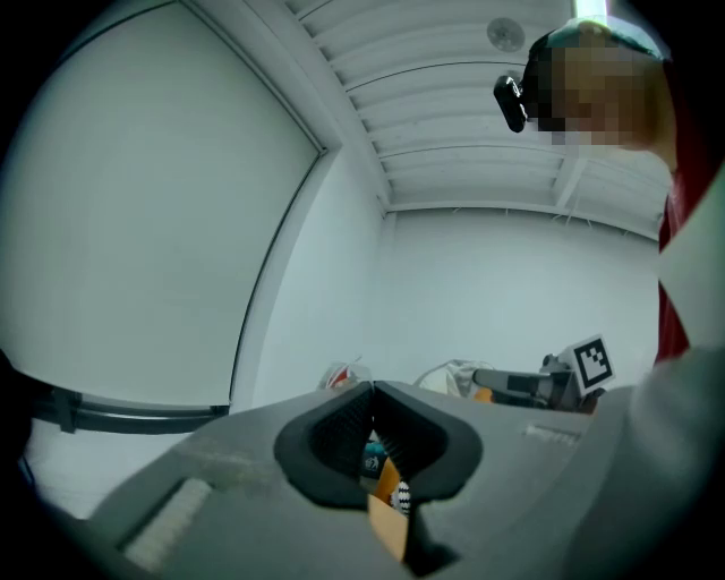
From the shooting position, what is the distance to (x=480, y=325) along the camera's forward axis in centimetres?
130.3

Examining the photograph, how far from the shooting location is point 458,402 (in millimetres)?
67

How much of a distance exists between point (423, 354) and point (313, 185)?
1603 millimetres

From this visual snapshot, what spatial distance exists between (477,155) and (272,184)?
174.5 centimetres

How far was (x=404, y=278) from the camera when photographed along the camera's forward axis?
1.702m

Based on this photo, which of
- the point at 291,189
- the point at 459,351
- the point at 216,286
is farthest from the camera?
the point at 459,351

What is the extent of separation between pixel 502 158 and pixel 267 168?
194.1 cm

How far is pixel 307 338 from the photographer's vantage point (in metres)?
1.017

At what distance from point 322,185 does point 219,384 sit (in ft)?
4.433

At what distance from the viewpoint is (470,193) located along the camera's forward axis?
1.507 m

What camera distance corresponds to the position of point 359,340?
164.7cm

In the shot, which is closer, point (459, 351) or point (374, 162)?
point (459, 351)

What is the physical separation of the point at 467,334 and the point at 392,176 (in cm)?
180.2

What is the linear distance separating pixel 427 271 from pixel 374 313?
0.679 meters

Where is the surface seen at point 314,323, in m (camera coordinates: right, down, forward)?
(-0.337, 0.202, 1.067)

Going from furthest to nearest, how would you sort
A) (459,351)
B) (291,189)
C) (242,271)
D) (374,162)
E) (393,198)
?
(393,198) > (374,162) > (459,351) > (291,189) > (242,271)

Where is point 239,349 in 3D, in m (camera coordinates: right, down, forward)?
(-0.708, 0.320, 0.798)

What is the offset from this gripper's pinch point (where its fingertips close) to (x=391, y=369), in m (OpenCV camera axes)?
(0.218, 0.650, 1.347)

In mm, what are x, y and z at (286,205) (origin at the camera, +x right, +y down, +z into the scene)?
(-542, -587, 1017)

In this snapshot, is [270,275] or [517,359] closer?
[270,275]

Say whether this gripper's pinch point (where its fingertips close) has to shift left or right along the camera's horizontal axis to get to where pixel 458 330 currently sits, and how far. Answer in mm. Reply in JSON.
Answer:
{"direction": "right", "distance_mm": 791}

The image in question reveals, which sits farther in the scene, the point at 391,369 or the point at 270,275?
the point at 391,369

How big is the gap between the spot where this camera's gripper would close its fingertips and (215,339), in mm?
977

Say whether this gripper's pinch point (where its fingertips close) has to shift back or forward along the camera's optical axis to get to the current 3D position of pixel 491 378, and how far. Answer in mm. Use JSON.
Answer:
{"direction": "forward", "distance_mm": 74}

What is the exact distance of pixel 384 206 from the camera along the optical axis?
190.9 cm

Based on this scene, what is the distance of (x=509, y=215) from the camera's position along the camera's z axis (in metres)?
1.449

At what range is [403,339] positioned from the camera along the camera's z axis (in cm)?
151.2
